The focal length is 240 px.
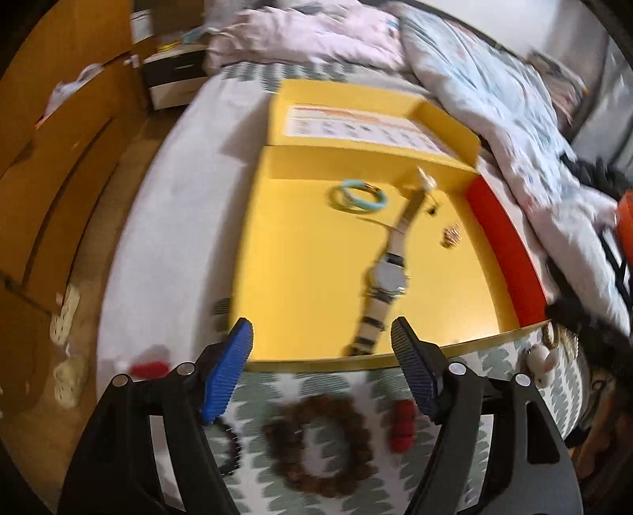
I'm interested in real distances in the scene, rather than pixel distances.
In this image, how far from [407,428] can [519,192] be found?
47.9 cm

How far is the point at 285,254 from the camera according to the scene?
0.256m

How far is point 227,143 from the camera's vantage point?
0.336m

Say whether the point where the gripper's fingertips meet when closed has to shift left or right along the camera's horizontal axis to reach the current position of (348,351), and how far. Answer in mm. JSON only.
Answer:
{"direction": "right", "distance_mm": 27}

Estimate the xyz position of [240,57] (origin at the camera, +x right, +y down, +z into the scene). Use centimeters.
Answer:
(-26.4, -68.0, 59.1)

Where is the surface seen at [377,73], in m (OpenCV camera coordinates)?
(0.192, -0.593, 0.606)

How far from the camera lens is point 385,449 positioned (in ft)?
0.558

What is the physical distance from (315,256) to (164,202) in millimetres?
223

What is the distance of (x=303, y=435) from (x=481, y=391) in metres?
0.173

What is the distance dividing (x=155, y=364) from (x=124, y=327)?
0.098 m

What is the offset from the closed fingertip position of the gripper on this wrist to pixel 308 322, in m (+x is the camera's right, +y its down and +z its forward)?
(-0.008, 0.024, 0.087)

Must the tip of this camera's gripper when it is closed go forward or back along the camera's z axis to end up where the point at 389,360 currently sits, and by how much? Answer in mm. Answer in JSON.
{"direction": "forward", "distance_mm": 44}

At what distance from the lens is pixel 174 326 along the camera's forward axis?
199 mm

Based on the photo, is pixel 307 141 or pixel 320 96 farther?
pixel 320 96

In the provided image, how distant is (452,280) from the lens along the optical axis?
0.252 metres

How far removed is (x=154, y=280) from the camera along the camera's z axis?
0.222 meters

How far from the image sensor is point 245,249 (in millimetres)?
195

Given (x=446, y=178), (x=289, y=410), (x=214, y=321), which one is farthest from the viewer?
(x=446, y=178)

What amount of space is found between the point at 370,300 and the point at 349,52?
0.794 m

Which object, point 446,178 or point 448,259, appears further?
point 446,178

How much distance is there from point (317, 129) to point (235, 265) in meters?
0.230

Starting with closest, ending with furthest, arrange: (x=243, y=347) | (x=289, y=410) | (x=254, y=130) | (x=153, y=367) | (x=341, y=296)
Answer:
(x=243, y=347) < (x=153, y=367) < (x=289, y=410) < (x=341, y=296) < (x=254, y=130)

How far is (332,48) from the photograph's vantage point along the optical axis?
1.835 ft

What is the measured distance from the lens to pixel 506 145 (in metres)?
0.379

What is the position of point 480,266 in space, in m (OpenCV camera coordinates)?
(0.212, 0.010, 0.268)

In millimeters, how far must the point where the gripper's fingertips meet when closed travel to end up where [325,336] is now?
89

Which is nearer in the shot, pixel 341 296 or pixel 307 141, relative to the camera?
pixel 341 296
